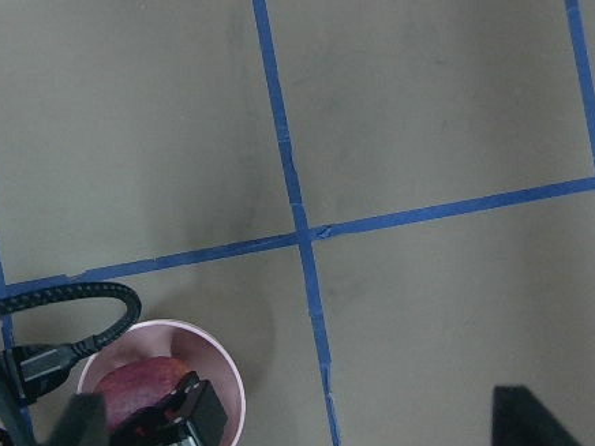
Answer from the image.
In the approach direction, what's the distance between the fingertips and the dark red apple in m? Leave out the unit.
0.260
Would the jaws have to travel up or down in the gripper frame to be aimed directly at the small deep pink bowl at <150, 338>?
down
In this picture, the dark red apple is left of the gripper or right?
left
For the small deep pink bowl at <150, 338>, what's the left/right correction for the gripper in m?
left 0.089
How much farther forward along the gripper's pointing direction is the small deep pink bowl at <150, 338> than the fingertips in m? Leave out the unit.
0.310
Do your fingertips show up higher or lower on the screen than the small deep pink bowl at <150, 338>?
lower
